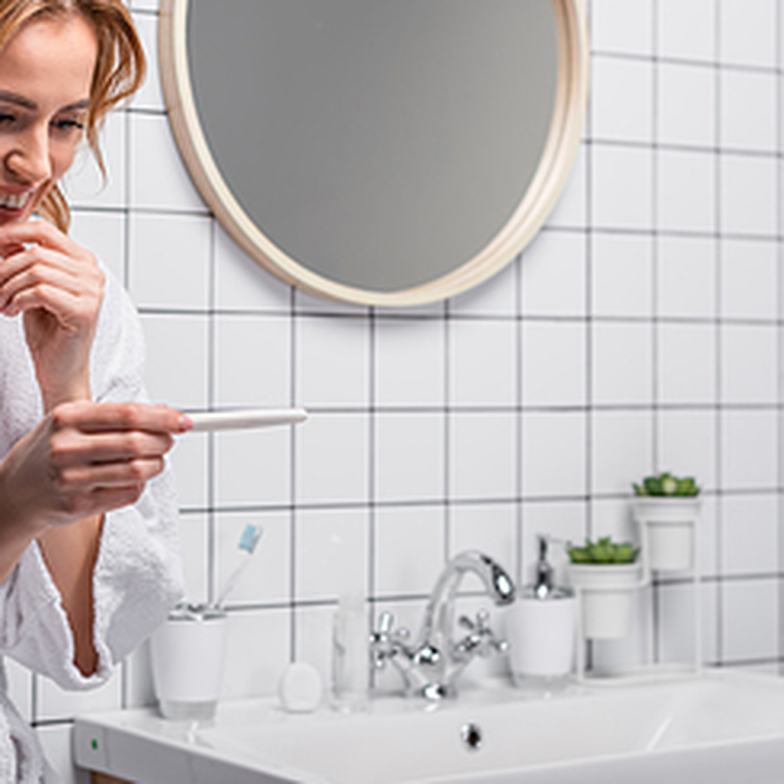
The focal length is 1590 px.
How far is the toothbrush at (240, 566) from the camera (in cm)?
185.9
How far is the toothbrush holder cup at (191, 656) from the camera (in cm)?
180.9
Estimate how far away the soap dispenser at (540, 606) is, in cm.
201.6
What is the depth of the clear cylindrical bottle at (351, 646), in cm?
193.6
